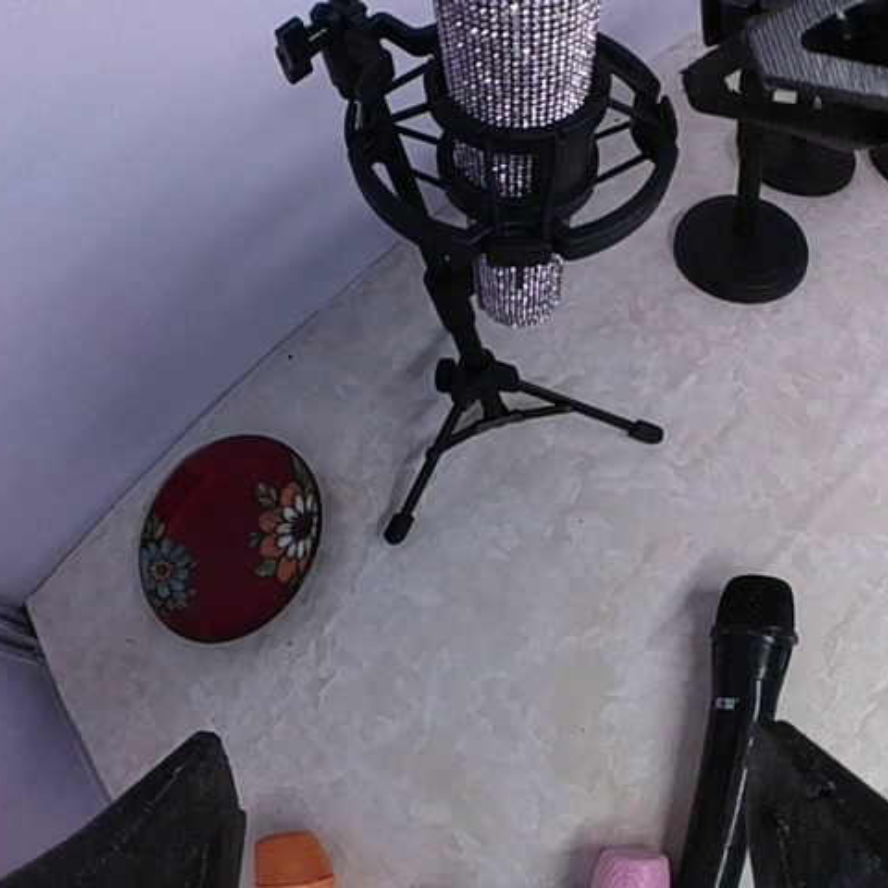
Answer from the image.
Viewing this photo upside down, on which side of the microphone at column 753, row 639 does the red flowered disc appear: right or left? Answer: right
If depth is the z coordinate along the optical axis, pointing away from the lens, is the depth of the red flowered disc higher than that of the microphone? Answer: yes
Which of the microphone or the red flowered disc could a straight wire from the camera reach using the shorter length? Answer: the microphone
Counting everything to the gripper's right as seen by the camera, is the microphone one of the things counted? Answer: yes
